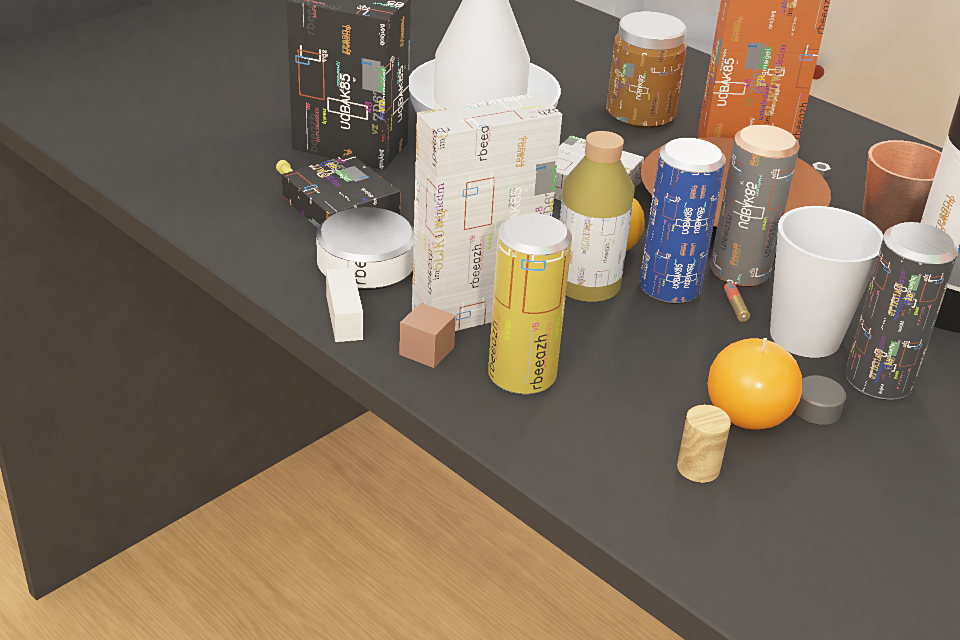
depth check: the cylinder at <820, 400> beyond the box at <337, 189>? no
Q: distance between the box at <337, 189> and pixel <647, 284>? Approximately 1.0 feet.
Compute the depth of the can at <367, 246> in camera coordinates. Its depth is about 3.4 feet.
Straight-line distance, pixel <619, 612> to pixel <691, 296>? It's about 3.1 feet.
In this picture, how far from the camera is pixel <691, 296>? Around 3.5 feet.
